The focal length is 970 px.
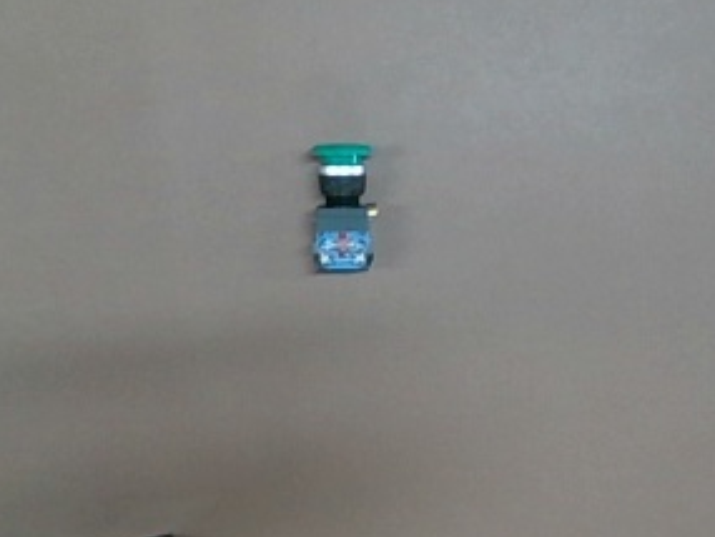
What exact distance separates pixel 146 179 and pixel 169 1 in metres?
0.111

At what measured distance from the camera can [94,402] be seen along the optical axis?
25.36 inches

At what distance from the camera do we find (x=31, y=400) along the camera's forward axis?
0.645 meters

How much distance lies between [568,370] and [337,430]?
0.517 ft

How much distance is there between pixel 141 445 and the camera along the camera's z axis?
2.119 ft

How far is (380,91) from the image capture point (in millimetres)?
618

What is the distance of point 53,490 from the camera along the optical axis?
0.651 metres

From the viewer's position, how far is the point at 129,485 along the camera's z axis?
649mm

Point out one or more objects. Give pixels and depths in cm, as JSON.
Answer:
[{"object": "green-capped button", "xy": [342, 204], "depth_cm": 60.9}]

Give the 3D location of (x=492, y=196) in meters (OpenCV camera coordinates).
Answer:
(0.087, -0.045, 0.622)

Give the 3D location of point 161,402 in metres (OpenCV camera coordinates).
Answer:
(-0.127, 0.089, 0.643)

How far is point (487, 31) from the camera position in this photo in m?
0.611

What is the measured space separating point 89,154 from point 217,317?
130 mm

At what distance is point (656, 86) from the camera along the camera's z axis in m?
0.612

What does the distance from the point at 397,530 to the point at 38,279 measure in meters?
0.286
